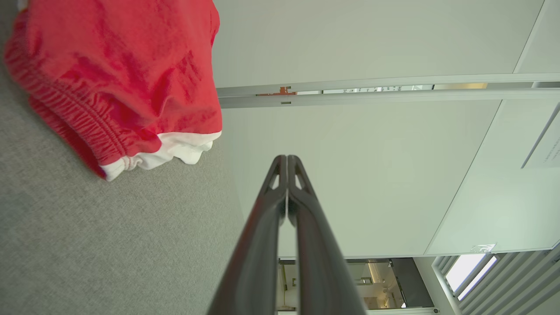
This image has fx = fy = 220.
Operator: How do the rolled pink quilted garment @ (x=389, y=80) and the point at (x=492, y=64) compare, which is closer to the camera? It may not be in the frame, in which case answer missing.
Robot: missing
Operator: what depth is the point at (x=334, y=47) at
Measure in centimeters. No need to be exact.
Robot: 64
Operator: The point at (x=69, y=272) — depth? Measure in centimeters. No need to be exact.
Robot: 13
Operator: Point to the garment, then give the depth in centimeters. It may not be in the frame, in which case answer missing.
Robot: (x=113, y=79), 12cm
